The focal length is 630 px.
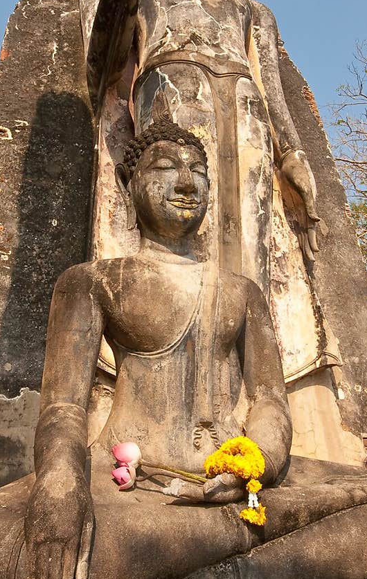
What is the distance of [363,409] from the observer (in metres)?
5.61

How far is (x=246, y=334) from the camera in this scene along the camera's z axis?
8.99 feet

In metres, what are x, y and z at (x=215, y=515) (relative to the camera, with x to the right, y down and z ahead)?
(0.10, 0.70, 2.02)

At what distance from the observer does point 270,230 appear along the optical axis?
3.66 meters

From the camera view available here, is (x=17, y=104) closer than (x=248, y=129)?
No

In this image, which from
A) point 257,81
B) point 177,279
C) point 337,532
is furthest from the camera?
point 257,81

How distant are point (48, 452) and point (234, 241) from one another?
6.06ft

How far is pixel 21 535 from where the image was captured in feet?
5.74

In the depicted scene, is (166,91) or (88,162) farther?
(88,162)

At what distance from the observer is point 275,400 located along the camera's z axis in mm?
2587

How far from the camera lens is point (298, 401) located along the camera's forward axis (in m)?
3.60

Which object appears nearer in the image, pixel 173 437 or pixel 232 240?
pixel 173 437

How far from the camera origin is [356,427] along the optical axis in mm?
5012

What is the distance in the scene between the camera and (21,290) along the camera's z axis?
4.88 metres

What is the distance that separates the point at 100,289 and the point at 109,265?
0.12 m

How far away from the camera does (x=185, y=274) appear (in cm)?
263

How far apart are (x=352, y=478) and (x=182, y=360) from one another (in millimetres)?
785

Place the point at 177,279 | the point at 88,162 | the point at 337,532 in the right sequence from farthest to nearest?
the point at 88,162
the point at 177,279
the point at 337,532

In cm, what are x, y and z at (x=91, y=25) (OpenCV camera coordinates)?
(-64, -184, 430)

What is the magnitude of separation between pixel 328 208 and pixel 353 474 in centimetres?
416

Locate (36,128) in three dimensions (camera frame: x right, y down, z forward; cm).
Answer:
(-129, -142, 544)

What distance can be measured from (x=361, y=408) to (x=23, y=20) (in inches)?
188

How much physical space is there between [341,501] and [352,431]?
108 inches
